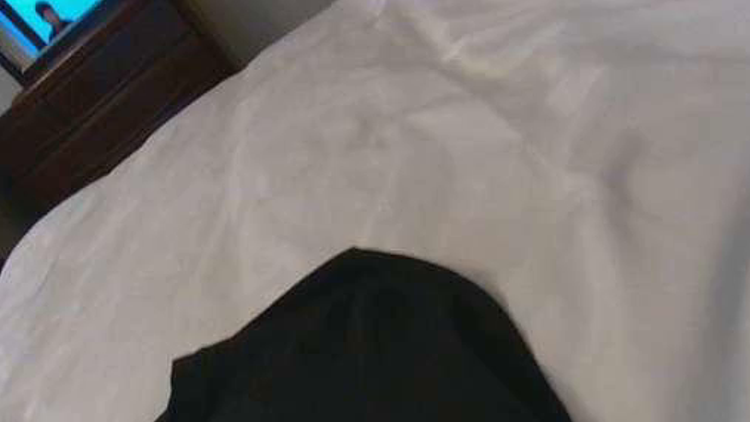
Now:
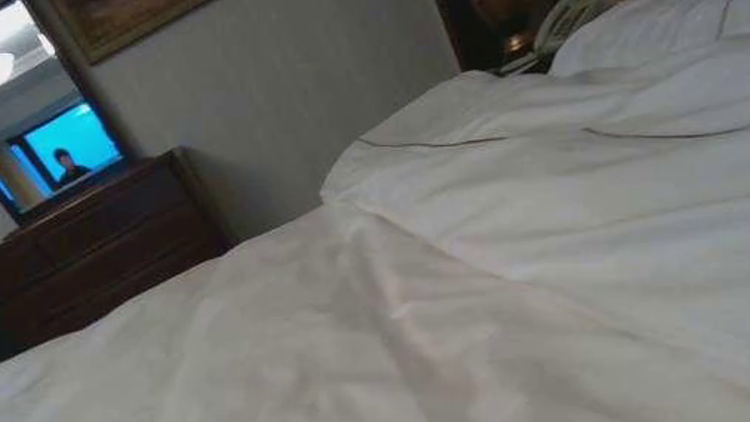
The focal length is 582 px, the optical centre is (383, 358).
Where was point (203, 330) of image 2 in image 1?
[248, 122]
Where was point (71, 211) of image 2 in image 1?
[72, 59]
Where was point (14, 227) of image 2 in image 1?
[18, 88]
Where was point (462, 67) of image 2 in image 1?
out of view
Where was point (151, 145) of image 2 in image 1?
out of view
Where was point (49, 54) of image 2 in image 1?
out of view
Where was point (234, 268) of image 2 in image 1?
[262, 71]
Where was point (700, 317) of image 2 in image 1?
out of view
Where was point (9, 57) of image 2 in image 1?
out of view
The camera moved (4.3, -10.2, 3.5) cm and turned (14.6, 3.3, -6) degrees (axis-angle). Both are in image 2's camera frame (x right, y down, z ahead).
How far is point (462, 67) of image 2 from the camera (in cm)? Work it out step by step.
In image 1: out of view, so can't triangulate
Depth by eye ~ 300.6 cm
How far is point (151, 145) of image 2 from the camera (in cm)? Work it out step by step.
In image 1: out of view, so can't triangulate
Depth by eye ~ 291.6 cm
